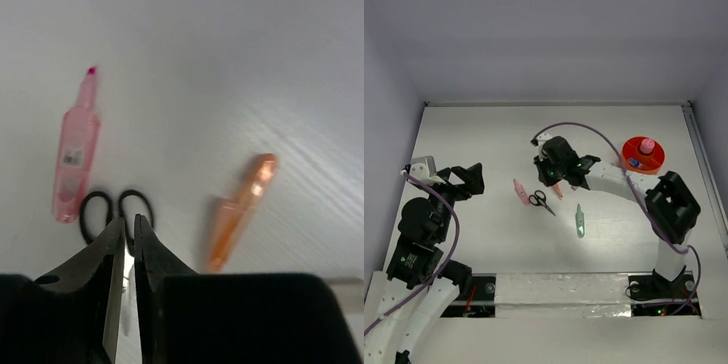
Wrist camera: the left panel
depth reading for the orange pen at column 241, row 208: 20.1 cm
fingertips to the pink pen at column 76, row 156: 9.4 cm
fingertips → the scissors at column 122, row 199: 8.1 cm
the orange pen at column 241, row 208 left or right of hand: right
